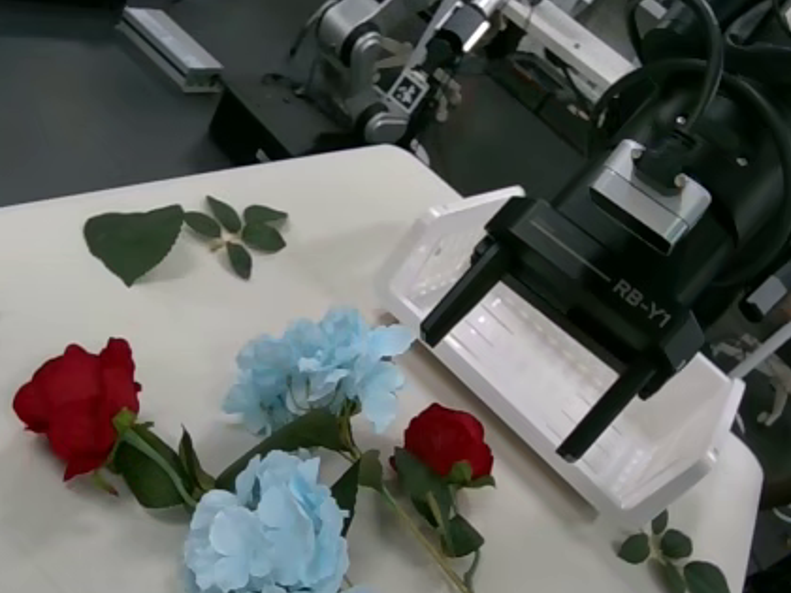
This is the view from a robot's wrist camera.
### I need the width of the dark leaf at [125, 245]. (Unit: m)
Around 0.068 meters, I'd say.

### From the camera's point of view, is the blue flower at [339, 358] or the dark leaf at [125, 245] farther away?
I think the dark leaf.

